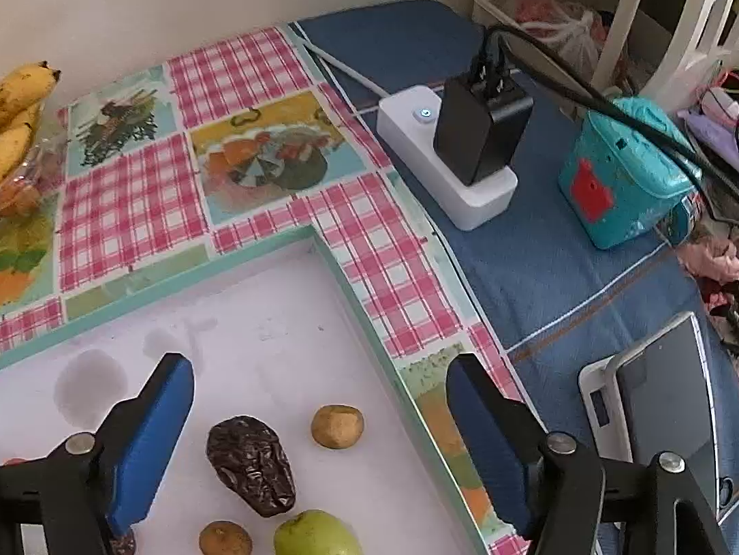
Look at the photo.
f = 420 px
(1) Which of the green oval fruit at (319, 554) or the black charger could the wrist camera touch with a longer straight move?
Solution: the black charger
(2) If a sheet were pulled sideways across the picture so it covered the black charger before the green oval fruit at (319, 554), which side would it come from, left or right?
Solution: right
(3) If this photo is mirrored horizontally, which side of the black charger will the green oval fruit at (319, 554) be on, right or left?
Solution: right
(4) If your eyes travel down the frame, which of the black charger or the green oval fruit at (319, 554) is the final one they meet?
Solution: the green oval fruit
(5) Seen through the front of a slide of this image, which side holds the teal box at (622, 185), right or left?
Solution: right
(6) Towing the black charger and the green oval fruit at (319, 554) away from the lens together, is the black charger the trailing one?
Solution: no
